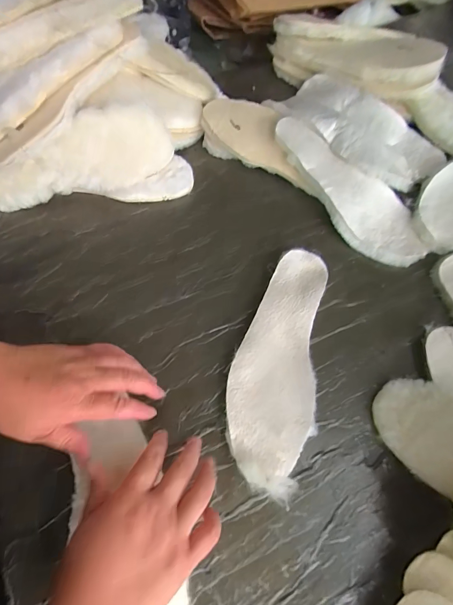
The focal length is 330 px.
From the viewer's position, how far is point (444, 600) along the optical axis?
0.876 feet

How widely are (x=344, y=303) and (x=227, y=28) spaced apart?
0.570m

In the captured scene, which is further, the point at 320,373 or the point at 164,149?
the point at 164,149

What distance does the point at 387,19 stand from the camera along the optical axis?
686 mm

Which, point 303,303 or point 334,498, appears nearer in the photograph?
point 334,498

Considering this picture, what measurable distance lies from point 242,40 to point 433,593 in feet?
2.823

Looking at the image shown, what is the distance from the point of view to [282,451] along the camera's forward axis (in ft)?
1.116

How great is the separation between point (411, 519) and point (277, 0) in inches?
32.75

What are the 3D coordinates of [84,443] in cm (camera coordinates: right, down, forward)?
(-12.5, 12.4, 29.4)

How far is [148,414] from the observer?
0.323 meters

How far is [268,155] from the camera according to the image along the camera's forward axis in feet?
1.613

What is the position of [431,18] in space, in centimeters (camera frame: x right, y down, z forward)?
(43.7, -60.5, 70.8)

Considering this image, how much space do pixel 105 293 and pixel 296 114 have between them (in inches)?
15.03

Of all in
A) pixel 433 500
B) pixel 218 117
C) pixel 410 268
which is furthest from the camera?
pixel 218 117

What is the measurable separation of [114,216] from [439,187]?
1.561ft

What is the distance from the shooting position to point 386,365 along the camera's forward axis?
395 millimetres

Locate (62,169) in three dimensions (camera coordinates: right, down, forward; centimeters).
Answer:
(-22.5, -18.3, 45.6)

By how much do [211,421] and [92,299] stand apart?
0.216 m

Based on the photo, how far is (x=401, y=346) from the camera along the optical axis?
40.6cm

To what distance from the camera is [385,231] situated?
1.501 feet

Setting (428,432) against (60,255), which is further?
(60,255)

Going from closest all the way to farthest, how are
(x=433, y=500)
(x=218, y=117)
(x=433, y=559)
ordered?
1. (x=433, y=559)
2. (x=433, y=500)
3. (x=218, y=117)

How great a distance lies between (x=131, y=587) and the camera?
0.737 feet
